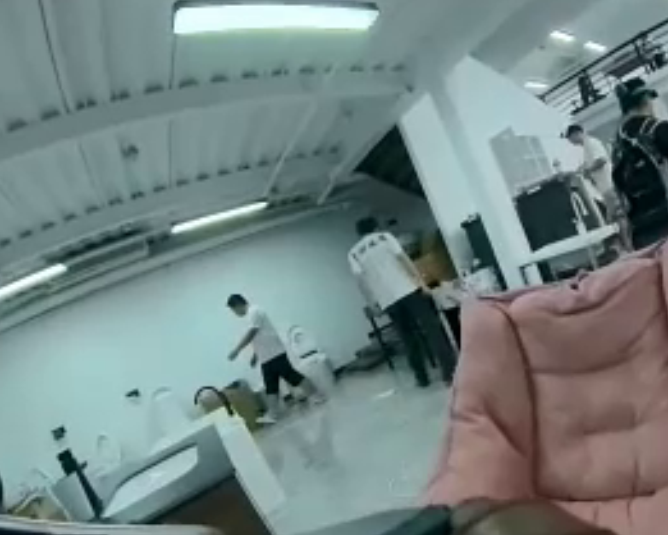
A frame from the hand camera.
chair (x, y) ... (x=630, y=413)
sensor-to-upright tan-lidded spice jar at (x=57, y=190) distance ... can't see any upright tan-lidded spice jar
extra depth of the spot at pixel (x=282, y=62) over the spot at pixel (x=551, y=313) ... 2.2 m
